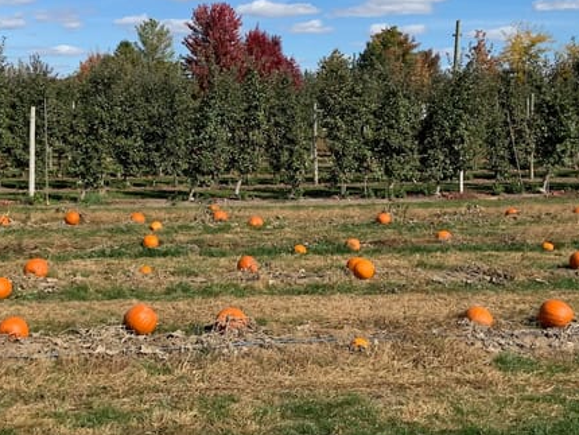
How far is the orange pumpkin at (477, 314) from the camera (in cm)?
801.2
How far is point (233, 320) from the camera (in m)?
7.578
